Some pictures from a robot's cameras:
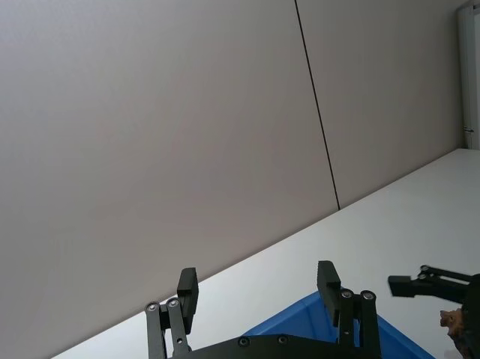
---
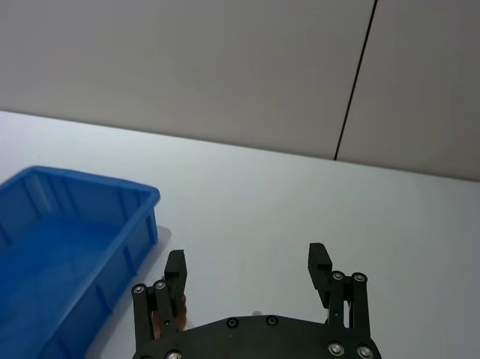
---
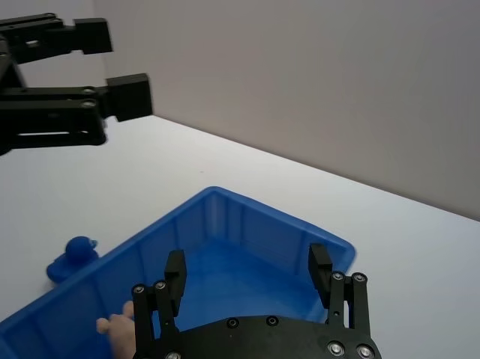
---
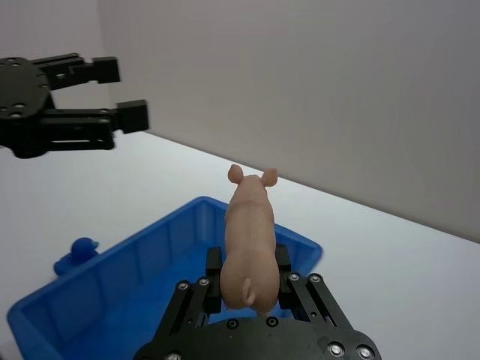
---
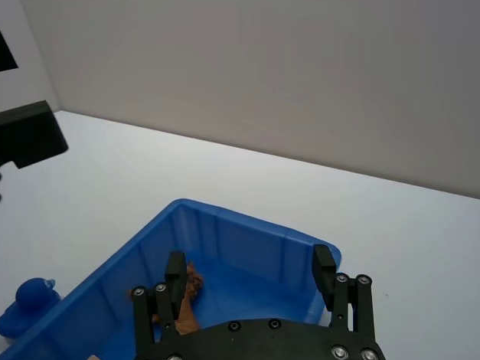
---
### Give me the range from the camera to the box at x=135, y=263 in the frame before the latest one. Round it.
By my estimate, the box at x=135, y=263 in the frame before the latest one is 33 cm from the camera.

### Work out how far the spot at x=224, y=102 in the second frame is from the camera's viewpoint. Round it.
The depth of the spot at x=224, y=102 in the second frame is 54 cm.

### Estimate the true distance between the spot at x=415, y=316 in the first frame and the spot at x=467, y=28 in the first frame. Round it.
Taking depth into account, the spot at x=415, y=316 in the first frame and the spot at x=467, y=28 in the first frame are 71 cm apart.

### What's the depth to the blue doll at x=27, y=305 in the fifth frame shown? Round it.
The camera sees the blue doll at x=27, y=305 in the fifth frame shown at a depth of 28 cm.

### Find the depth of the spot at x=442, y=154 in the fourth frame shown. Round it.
The spot at x=442, y=154 in the fourth frame shown appears at a camera distance of 45 cm.

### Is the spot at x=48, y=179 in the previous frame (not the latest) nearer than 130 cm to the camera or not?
yes

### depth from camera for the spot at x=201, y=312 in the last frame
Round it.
Along the camera's viewing axis, the spot at x=201, y=312 in the last frame is 29 cm out.

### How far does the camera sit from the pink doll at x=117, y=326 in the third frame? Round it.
The image puts the pink doll at x=117, y=326 in the third frame at a depth of 23 cm.

